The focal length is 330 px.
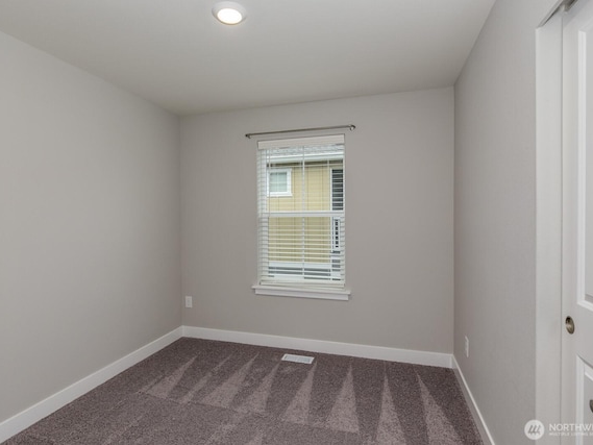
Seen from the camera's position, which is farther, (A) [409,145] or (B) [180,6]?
(A) [409,145]

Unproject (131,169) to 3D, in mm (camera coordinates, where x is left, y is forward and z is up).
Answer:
(1512, 2986, 487)

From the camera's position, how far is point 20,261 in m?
2.07

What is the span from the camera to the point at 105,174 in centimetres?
271

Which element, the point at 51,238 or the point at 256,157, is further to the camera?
the point at 256,157

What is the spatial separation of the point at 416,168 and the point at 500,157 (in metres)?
1.31

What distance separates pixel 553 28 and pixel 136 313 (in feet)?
11.2

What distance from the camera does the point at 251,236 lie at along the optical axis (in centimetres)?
346

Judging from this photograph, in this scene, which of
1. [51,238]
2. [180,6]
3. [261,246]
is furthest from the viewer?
[261,246]

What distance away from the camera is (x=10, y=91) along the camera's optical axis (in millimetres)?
2013

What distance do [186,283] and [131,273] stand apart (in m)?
0.78

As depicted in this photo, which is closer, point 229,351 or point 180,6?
point 180,6

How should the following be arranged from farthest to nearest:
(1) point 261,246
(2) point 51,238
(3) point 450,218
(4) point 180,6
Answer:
(1) point 261,246 > (3) point 450,218 > (2) point 51,238 > (4) point 180,6

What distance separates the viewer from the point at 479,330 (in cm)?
211

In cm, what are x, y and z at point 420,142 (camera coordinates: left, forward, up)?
(-111, 299, 72)

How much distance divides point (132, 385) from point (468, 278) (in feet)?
8.89

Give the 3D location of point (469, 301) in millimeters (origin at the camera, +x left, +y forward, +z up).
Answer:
(-1226, 2381, -562)

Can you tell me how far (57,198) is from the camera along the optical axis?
2.31 meters

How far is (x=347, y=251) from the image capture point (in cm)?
320

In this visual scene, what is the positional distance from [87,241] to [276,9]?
7.04 feet

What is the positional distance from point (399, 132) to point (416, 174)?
0.41 meters

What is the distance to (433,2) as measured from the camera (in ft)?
5.86

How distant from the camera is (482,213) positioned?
205cm
